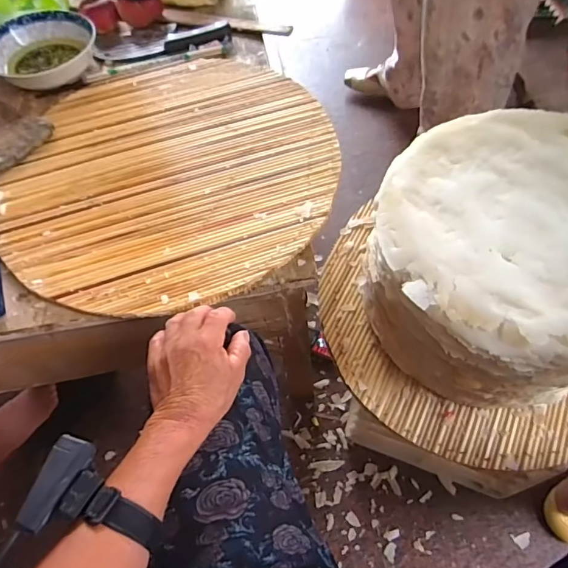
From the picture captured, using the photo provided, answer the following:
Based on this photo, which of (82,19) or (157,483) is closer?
(157,483)

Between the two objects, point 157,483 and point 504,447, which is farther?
point 504,447

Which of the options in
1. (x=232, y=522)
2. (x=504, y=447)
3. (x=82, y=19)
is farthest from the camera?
(x=82, y=19)

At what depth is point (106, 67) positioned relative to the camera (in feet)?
2.627

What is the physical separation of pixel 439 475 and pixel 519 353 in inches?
18.83

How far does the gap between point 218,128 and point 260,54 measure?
20.5cm

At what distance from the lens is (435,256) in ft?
1.674

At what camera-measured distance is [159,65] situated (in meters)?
0.774

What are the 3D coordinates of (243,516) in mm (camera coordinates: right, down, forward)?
(-37, 221, 431)

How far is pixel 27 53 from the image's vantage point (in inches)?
32.04

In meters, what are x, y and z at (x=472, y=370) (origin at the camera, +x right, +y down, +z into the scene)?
(0.235, 0.108, 0.545)

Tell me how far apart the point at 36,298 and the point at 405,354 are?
1.527 feet

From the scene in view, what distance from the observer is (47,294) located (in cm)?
54.4

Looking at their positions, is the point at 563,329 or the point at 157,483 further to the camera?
the point at 563,329

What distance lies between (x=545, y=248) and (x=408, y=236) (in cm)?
15.5

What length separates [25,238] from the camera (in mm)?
594

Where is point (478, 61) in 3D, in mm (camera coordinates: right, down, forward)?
(384, -434, 876)

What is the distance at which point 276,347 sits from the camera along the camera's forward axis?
0.712m

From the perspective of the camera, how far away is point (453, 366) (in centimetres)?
56.1

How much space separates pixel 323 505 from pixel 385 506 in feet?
0.376

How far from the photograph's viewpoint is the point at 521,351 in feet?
1.502

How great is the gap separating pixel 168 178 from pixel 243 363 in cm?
29.2

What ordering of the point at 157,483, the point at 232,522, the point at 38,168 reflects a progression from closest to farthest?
the point at 157,483 → the point at 232,522 → the point at 38,168
